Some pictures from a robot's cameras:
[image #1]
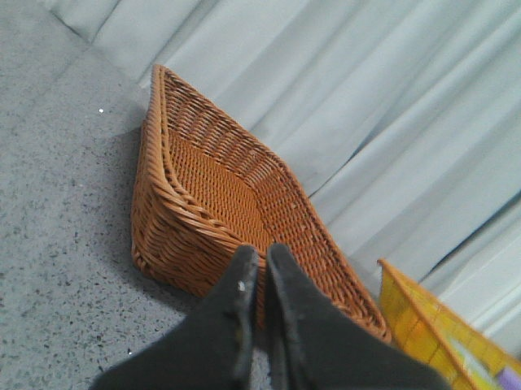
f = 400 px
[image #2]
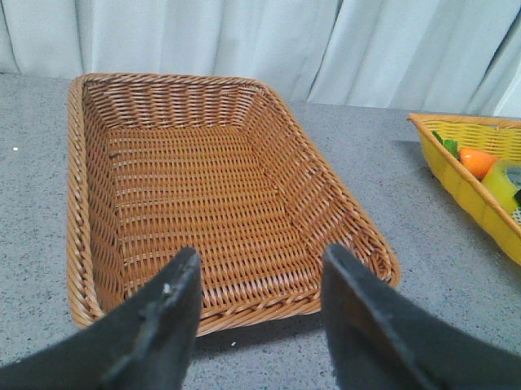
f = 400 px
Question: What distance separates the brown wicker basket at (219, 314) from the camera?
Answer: Roughly 25.1 cm

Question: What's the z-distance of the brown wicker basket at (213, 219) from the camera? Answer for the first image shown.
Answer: Roughly 22.8 cm

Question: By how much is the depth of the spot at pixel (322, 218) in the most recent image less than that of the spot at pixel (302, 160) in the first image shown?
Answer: 28.6 cm

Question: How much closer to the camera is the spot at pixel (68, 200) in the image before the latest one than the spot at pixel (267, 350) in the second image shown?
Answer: 4.8 cm

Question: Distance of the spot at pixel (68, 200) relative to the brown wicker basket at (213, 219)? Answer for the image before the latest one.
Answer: Roughly 10.4 cm

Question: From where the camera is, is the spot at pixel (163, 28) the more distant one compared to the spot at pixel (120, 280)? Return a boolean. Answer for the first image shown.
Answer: True

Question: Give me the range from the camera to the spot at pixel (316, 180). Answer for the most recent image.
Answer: Roughly 40.0 cm

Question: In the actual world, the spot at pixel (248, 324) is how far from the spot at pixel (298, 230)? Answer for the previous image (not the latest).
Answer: Roughly 39.0 cm

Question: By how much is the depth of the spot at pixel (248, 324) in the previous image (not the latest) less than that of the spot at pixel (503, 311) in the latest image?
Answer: 32.6 cm

